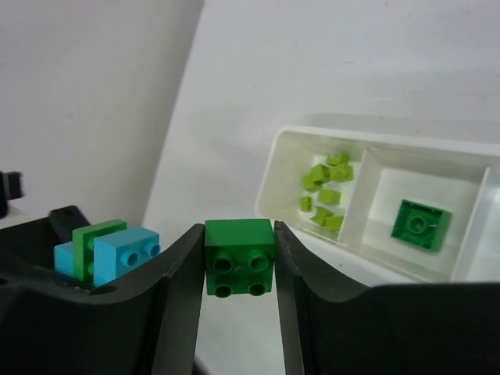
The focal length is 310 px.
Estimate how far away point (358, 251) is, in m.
0.26
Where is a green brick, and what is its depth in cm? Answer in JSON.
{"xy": [238, 245], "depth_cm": 13.2}
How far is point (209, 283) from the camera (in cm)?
13.8
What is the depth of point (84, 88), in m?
0.58
